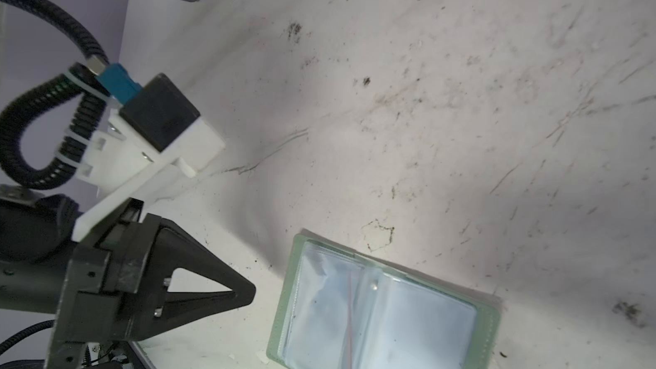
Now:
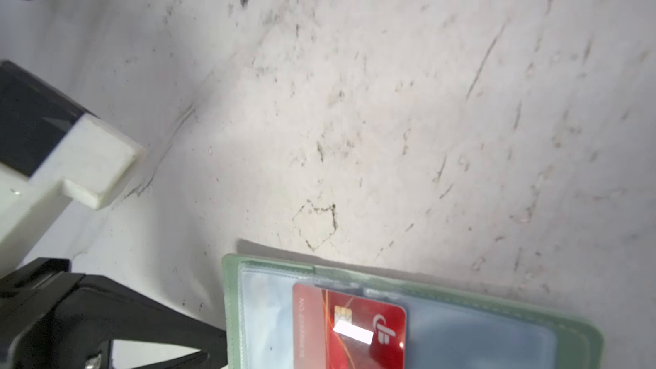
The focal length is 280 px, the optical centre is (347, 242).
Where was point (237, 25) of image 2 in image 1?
[357, 94]
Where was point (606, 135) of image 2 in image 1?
[553, 238]
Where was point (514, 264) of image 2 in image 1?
[493, 292]
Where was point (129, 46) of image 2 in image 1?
[265, 69]
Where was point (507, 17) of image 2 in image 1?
[520, 161]
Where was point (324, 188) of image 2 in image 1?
[389, 215]
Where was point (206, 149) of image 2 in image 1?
[309, 162]
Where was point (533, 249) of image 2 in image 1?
[505, 287]
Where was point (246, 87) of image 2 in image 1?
[352, 134]
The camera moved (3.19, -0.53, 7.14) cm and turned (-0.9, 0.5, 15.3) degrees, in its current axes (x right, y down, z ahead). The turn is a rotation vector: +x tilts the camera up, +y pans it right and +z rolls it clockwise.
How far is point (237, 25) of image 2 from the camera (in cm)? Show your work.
Same point in image 1: (357, 94)
Lens distortion: small, but non-square pixels can throw off triangulation
Depth by eye: about 14.0 cm
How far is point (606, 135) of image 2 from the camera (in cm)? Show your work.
Same point in image 1: (553, 238)
Lens distortion: small, but non-square pixels can throw off triangulation
Depth by eye: about 7.6 cm
